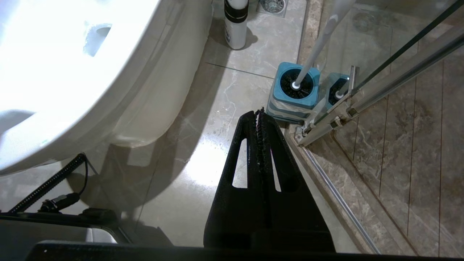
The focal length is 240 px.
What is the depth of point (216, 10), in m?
0.757
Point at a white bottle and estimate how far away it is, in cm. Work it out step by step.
Location: (234, 28)
Endpoints: (224, 24), (246, 24)
Size in the image = 246 - 224 = 22 px
Actual size ≈ 5.8 cm
Distance = focal length × actual size / size in the image = 240 × 5.8 / 22 = 63.3 cm
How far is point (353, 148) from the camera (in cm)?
62.3
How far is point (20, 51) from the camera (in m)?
0.436
